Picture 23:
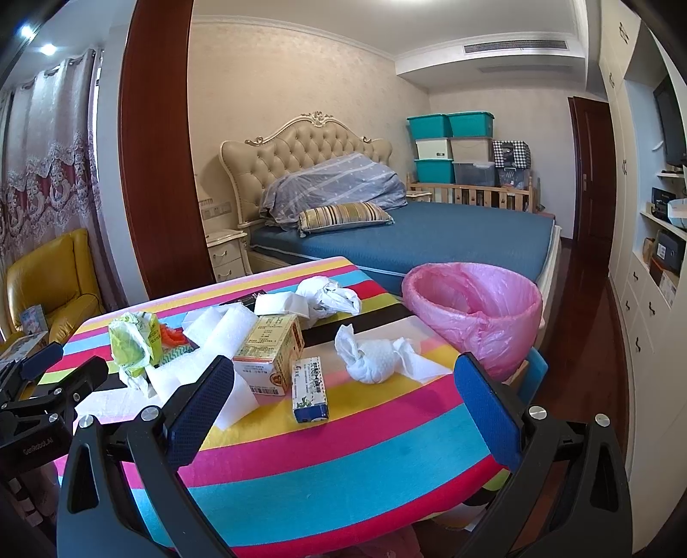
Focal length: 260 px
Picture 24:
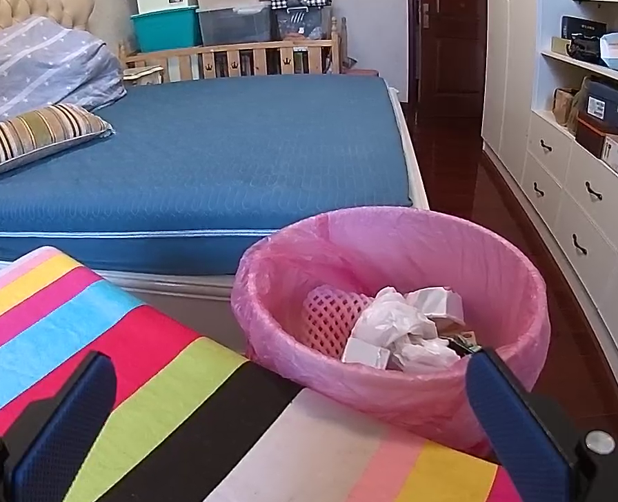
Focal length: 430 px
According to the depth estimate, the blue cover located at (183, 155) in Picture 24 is 1.036 metres from the camera.
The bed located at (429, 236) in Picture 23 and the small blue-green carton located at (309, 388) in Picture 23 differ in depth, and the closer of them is the small blue-green carton.
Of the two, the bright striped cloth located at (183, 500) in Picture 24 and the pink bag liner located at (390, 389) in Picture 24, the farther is the pink bag liner.
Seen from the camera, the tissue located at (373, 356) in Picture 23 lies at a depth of 0.264 metres.
